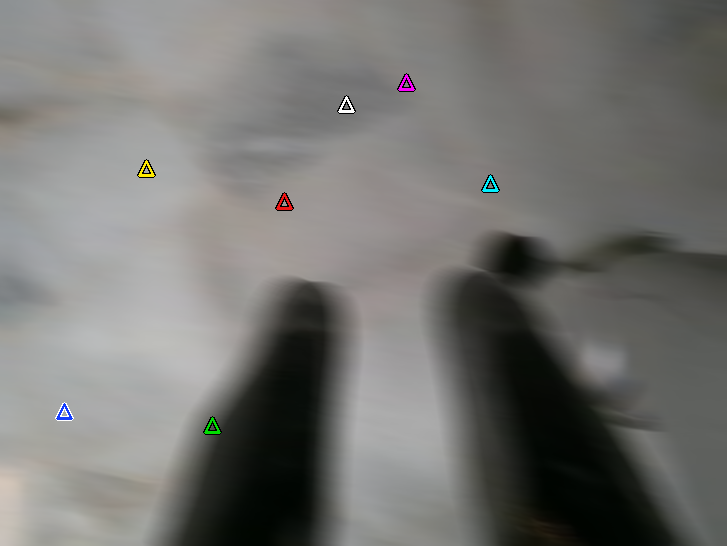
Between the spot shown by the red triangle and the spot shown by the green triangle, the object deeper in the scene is the spot shown by the red triangle.
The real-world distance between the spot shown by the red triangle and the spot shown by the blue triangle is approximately 0.431 m.
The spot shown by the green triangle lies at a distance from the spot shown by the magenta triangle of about 0.600 m.
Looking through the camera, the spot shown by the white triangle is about 0.617 m away.
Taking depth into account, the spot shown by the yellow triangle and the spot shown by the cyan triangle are 0.437 m apart.
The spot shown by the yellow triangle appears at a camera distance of 0.650 m.
